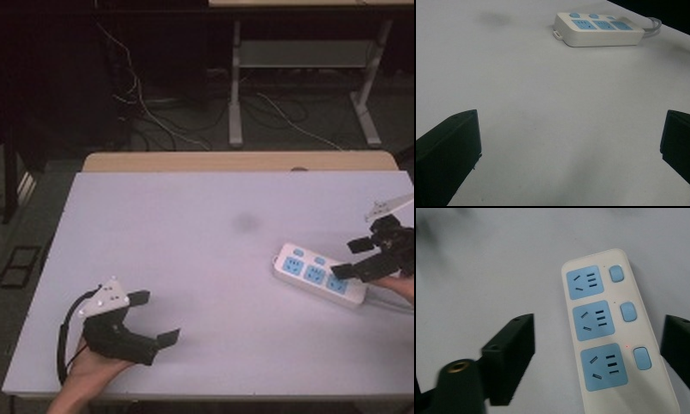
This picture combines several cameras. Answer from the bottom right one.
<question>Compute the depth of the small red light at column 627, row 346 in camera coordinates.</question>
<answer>156 mm</answer>
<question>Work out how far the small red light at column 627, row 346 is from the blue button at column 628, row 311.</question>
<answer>31 mm</answer>
